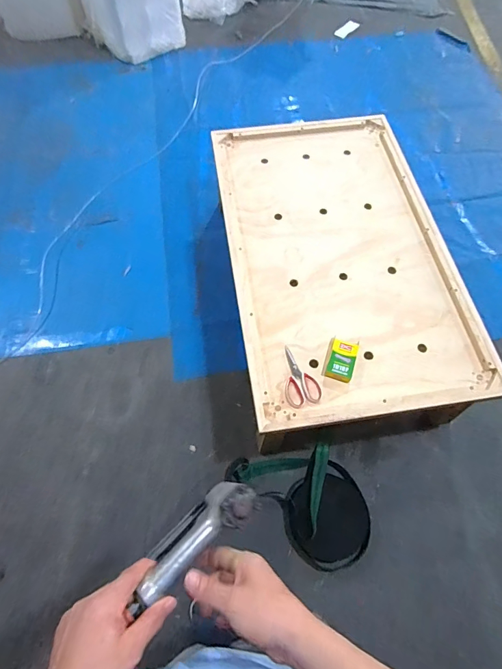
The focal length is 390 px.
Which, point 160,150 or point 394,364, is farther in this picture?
point 160,150

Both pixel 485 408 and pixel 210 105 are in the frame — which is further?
pixel 210 105

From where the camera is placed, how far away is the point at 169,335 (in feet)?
5.372

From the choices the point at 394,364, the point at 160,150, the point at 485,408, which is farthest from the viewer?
the point at 160,150

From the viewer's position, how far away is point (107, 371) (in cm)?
151.6

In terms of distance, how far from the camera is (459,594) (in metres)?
1.223

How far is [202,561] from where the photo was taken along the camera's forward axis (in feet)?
1.630

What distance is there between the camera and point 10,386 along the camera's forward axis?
148.3cm

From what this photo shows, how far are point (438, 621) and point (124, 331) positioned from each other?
4.937 ft

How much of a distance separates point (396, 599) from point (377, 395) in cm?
68.0

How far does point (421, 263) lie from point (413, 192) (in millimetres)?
317

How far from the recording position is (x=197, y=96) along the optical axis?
2248mm

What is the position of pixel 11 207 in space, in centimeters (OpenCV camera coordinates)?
(-117.3, -62.3, 190.5)

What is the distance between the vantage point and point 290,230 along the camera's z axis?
1.398 metres

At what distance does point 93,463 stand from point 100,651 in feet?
3.631

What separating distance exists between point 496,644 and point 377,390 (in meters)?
0.856

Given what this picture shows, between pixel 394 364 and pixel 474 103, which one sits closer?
pixel 394 364

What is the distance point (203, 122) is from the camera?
2.176 metres

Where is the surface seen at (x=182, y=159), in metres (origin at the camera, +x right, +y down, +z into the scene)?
(-0.365, -0.928, 2.061)

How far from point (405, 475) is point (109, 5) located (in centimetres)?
275.1

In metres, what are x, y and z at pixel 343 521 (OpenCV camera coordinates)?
(0.304, 0.614, 1.274)

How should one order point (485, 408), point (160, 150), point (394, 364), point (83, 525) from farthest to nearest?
point (160, 150)
point (485, 408)
point (83, 525)
point (394, 364)

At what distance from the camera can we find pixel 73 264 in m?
1.747
